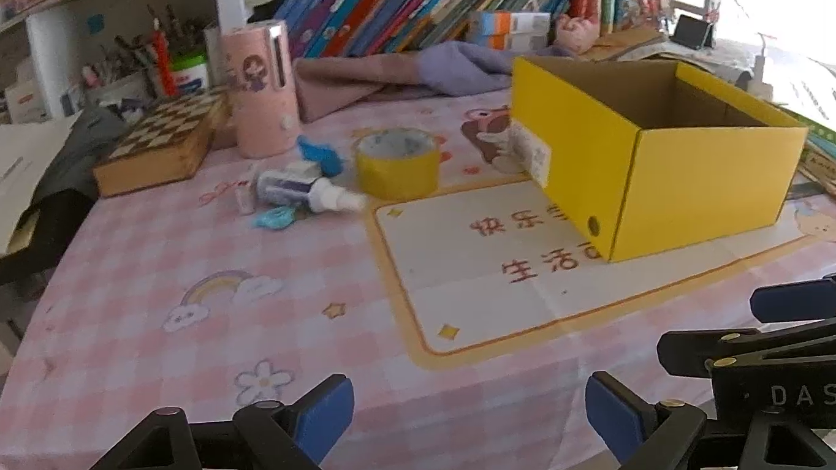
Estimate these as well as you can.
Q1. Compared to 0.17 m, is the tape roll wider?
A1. Nope

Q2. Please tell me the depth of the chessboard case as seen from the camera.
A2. 0.450 m

